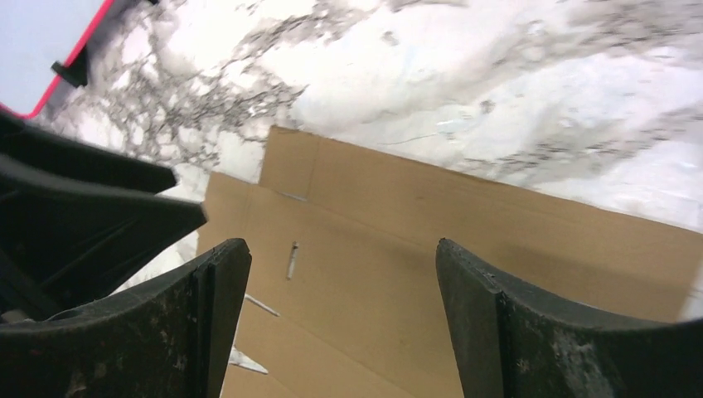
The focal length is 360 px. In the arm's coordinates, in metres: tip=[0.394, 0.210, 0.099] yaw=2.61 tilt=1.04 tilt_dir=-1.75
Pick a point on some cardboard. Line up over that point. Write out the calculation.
Cardboard: at (347, 201)
Where the gripper would land: (416, 239)
Error right in the image ≈ -0.047 m
Error up in the image ≈ 0.025 m
Image right, in the arm's axes = (cos(yaw), sin(yaw)) = (cos(2.61), sin(2.61)) = (-0.862, 0.507)
Image up, in the arm's axes = (-sin(yaw), cos(yaw)) = (-0.507, -0.862)
Move = error right × image right + error up × image up = -0.047 × (-0.862, 0.507) + 0.025 × (-0.507, -0.862) = (0.028, -0.045) m
New position = tip + move = (0.394, 0.210) + (0.028, -0.045) = (0.422, 0.165) m
Length of the move = √(0.028² + (-0.045)²) = 0.053 m
Lined up before the move (within 0.02 m)? 0.053 ≥ 0.02, so no
